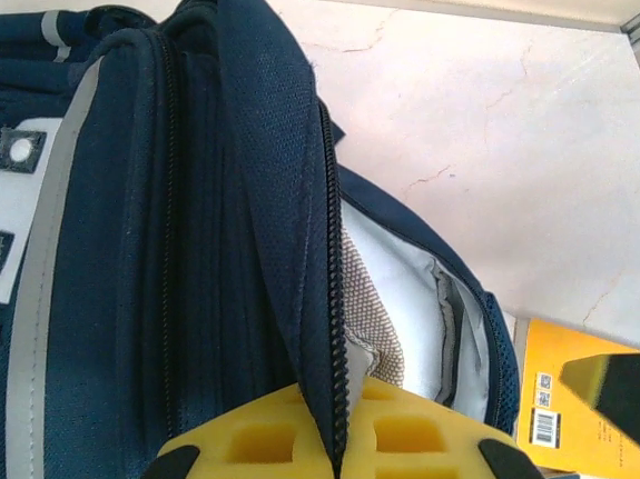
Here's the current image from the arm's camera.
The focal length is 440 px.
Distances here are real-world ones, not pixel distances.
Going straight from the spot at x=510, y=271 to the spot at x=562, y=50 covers 36.5 cm.
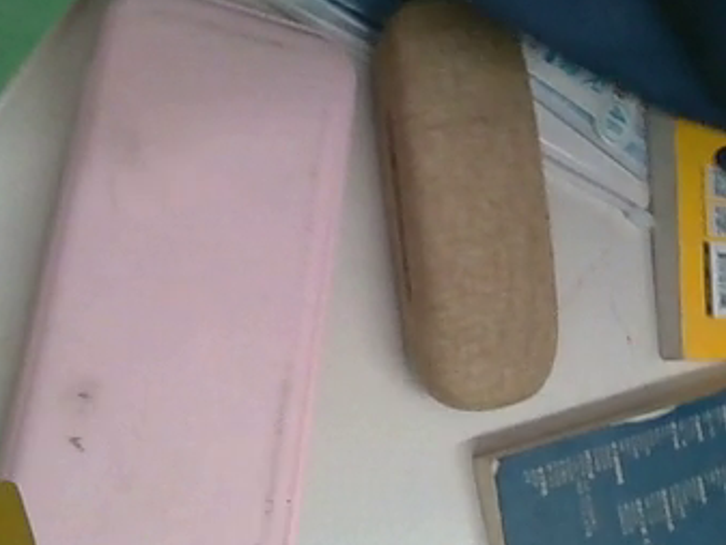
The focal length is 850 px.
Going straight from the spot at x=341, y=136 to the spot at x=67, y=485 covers 14.2 cm.
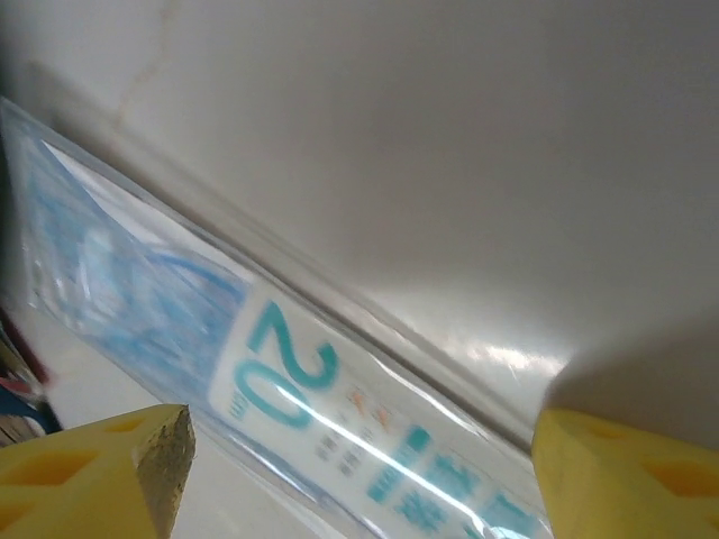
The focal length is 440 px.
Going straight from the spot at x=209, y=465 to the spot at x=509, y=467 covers 11.9 cm.
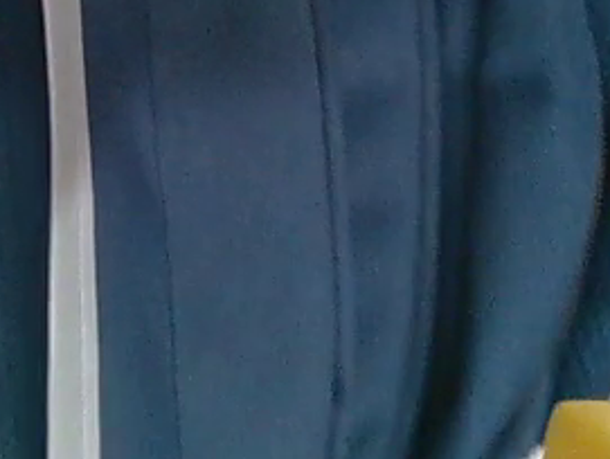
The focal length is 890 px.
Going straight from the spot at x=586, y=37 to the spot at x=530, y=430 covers 8.6 cm.
